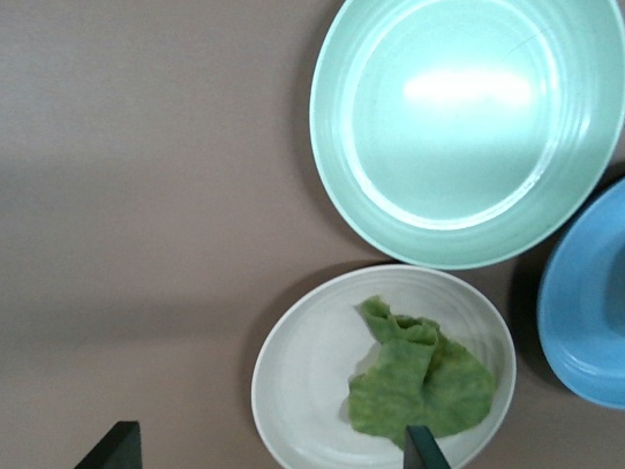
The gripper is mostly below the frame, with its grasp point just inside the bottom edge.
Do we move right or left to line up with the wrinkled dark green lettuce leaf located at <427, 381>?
Confirmed: right.

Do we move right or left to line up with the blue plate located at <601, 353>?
Confirmed: right.

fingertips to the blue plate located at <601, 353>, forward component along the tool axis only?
Looks like 19.5 cm.

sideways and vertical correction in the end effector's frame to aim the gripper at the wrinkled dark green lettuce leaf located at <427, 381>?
Move 10.5 cm to the right and 3.1 cm down.

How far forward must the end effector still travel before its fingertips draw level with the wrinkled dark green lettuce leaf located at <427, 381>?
17.0 cm or so.

